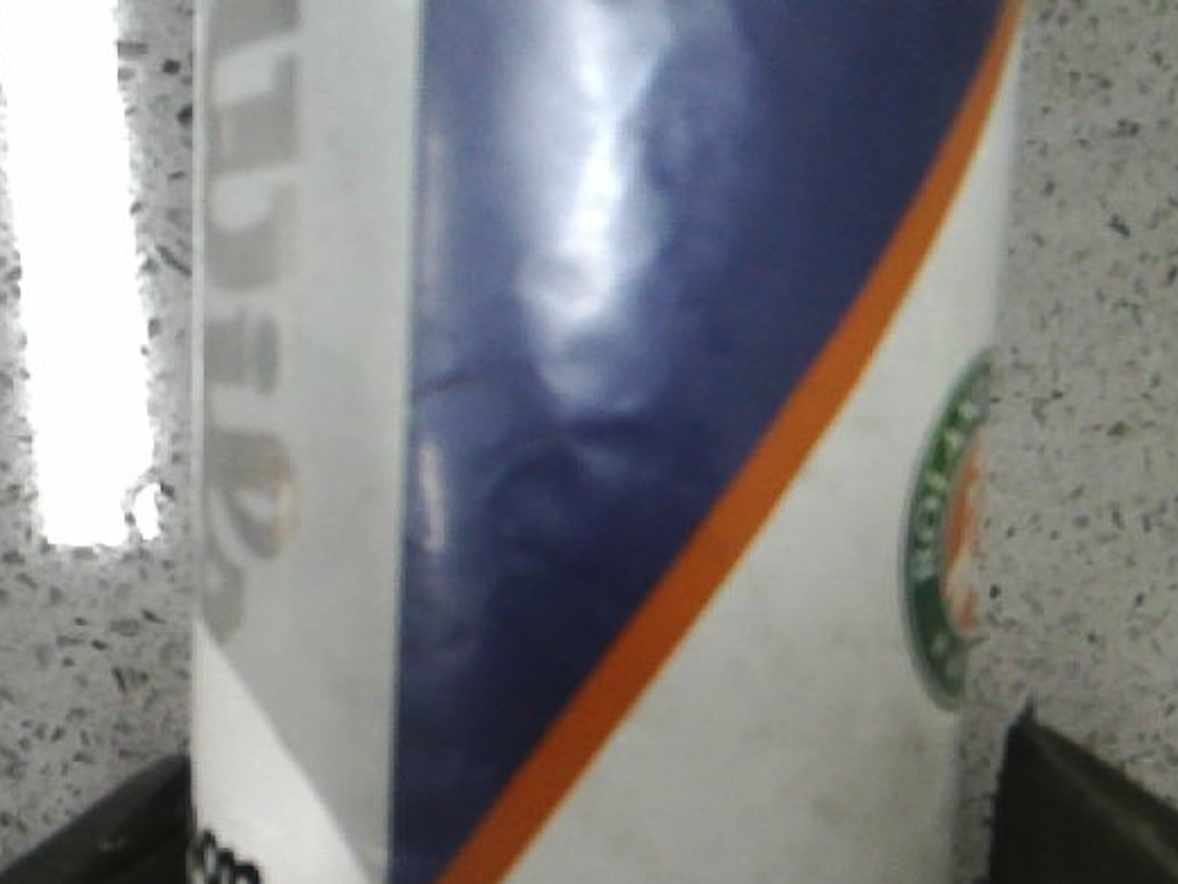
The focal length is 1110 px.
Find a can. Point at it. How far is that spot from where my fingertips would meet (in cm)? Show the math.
Where the fingertips would meet: at (612, 824), depth ≈ 11.7 cm
Can: at (594, 304), depth ≈ 7.2 cm
Ahead = object depth - fingertip depth = 7.2 - 11.7 = -4.5 cm
Right of the fingertips ≈ -0.2 cm
Down from the fingertips ≈ -4.6 cm
Total distance = √(ahead² + right² + down²) = √((-4.5)² + (-0.2)² + (-4.6)²) = 6.4 cm
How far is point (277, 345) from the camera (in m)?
0.078
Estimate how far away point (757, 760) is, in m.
0.079
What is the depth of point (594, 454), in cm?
7.3
